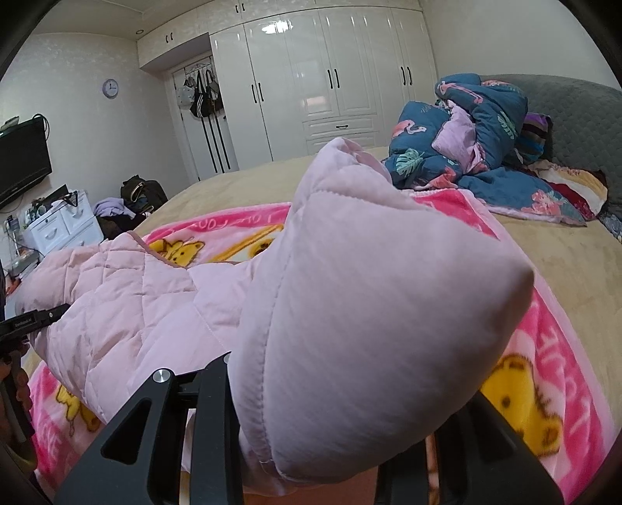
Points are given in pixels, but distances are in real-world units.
Distance, the spot at pixel (416, 93) to the spot at pixel (208, 246)? No need to be exact. Don't use digits. Answer: Two thousand six hundred thirty millimetres
how far between the spot at pixel (210, 164) and the spot at pixel (411, 131)
No need to be exact. Don't use digits. Answer: Three thousand two millimetres
farther from camera: the spot at pixel (208, 246) than the spot at pixel (411, 131)? True or false? Answer: False
How far away does the spot at pixel (344, 101) sit from the point where this was shot? No need to be exact. Don't use digits. Answer: Two thousand seventy-seven millimetres
What is the distance between the camera and the spot at pixel (416, 93)? No need to be exact. Don't use digits. Answer: One thousand nine hundred fifty-seven millimetres
For this image, determine the depth of the spot at pixel (210, 164). No need to be exact. Don't use digits. Answer: Three thousand twenty millimetres
